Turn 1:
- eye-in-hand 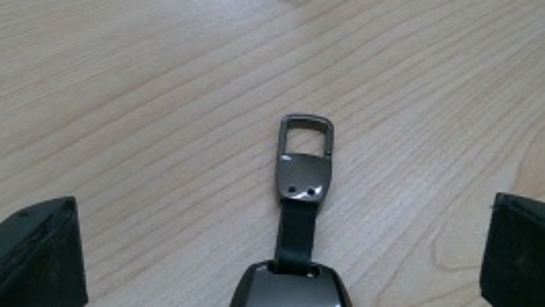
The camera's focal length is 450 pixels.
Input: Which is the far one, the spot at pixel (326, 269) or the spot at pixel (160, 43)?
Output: The spot at pixel (160, 43)
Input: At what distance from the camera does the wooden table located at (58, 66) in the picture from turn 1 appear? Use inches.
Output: 7.8 inches
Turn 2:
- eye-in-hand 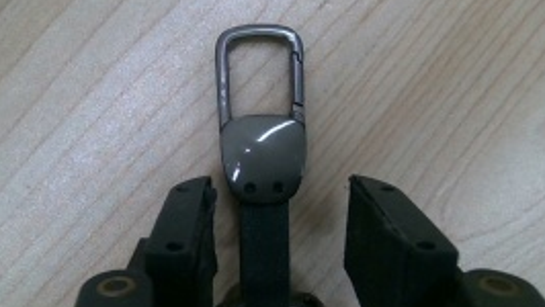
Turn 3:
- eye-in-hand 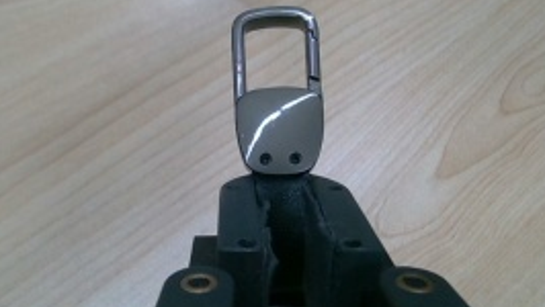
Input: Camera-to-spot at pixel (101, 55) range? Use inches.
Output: 9.1 inches
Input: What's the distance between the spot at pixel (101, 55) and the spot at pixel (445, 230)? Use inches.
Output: 7.4 inches
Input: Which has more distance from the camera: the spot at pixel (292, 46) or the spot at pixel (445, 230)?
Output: The spot at pixel (292, 46)
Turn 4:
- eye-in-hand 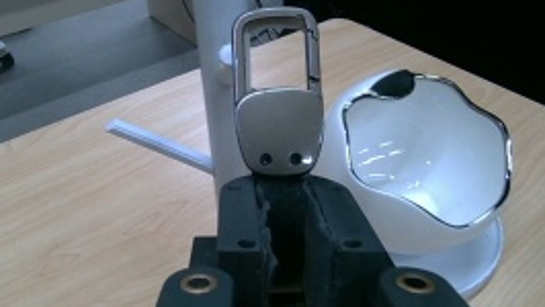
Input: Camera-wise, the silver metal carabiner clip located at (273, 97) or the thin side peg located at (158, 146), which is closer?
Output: The silver metal carabiner clip
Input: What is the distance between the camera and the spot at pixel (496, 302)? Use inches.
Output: 12.4 inches
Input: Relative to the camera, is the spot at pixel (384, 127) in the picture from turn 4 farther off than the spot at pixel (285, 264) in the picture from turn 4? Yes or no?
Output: Yes
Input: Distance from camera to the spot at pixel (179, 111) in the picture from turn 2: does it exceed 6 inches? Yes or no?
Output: No
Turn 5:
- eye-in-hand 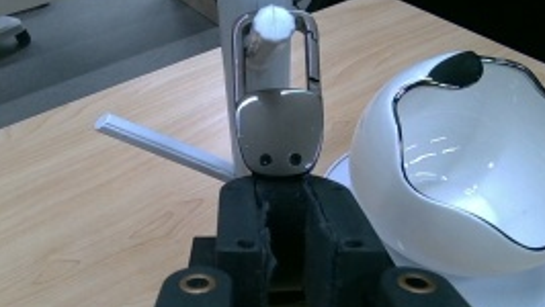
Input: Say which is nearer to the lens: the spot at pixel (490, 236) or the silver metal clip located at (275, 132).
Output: The silver metal clip located at (275, 132)
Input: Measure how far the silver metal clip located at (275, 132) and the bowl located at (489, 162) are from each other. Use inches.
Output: 10.2 inches
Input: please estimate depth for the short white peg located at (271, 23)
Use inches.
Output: 3.5 inches
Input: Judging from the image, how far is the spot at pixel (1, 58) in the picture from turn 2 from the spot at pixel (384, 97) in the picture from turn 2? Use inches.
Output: 3.8 inches
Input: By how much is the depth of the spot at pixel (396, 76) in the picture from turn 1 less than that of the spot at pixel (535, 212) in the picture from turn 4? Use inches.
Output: 7.1 inches
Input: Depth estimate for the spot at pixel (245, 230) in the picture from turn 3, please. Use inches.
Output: 3.3 inches
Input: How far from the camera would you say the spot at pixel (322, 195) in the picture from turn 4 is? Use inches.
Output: 4.0 inches
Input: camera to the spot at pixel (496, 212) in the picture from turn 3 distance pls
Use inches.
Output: 8.2 inches
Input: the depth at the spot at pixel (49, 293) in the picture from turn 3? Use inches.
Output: 6.7 inches
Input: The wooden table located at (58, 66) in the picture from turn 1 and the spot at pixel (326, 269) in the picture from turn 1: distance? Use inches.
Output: 5.9 inches
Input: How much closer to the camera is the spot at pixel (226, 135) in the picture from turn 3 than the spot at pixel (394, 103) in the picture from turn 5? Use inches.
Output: 1.4 inches
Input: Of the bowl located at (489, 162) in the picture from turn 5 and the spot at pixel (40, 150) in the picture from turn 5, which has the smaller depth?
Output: The bowl located at (489, 162) in the picture from turn 5
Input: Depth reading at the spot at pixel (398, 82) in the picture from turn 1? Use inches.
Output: 8.0 inches
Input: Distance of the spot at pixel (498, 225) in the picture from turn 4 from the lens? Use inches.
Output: 13.8 inches
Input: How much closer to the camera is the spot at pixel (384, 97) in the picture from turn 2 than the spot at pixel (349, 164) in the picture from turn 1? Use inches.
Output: 2.3 inches
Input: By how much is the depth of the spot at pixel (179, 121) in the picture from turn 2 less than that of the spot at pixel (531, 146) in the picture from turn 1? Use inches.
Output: 2.9 inches
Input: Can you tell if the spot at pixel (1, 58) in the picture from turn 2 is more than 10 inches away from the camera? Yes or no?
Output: No
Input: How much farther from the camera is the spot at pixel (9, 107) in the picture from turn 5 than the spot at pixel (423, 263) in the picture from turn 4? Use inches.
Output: 41.9 inches
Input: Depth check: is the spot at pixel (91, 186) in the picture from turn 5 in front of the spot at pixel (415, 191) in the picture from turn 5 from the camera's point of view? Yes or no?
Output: No
